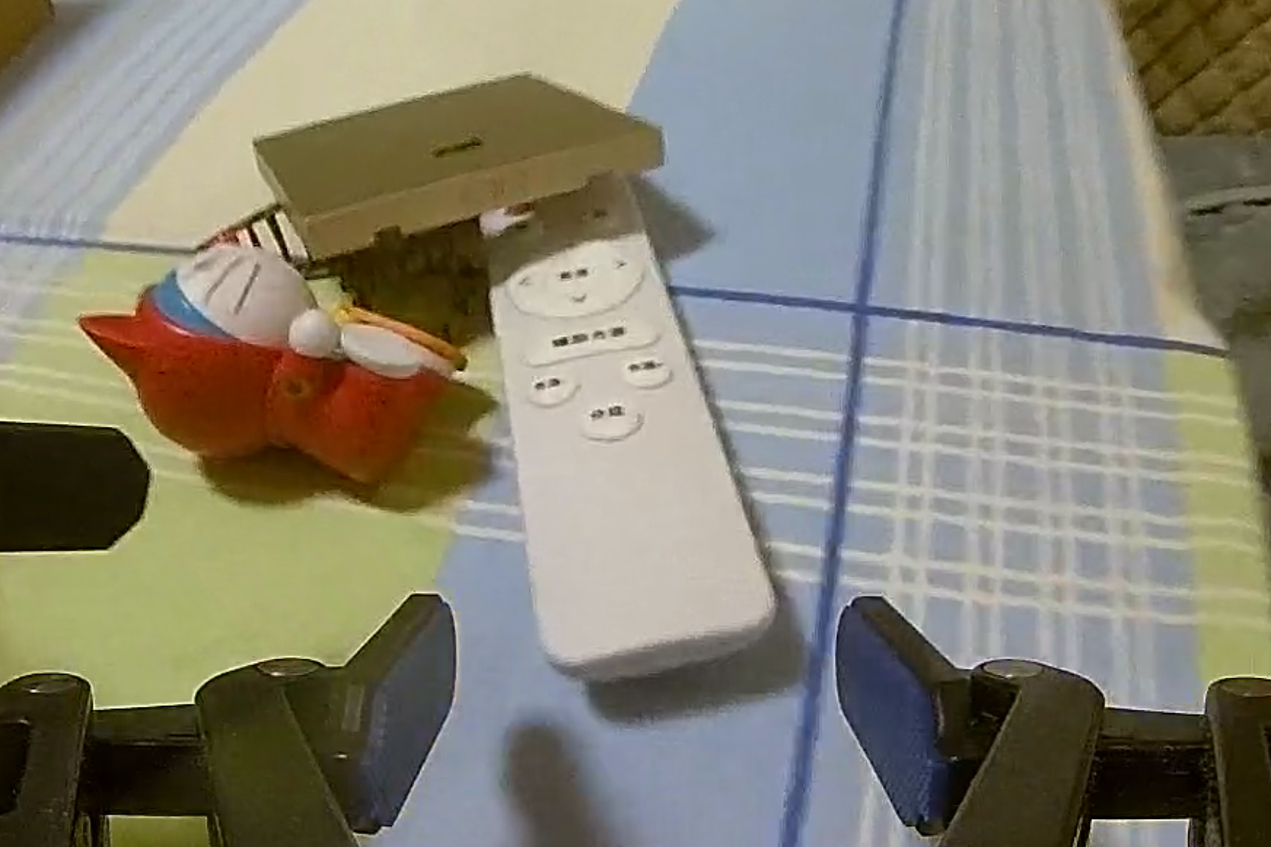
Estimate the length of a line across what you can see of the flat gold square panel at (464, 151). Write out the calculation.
Real size ≈ 8.8 cm
Endpoints: (275, 203), (620, 109)
Apparent size = √((620 - 275)² + (203 - 109)²) = 358 px
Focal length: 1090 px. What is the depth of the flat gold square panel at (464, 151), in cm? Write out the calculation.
Distance from the camera = focal length · real size / apparent size = 1090 · 8.8 / 358 = 26.8 cm
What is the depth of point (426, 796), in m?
0.177
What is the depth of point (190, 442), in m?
0.215
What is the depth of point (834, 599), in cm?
20.0
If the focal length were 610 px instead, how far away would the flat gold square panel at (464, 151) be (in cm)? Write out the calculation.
Distance from the camera = focal length · real size / apparent size = 610 · 8.8 / 358 = 15.0 cm
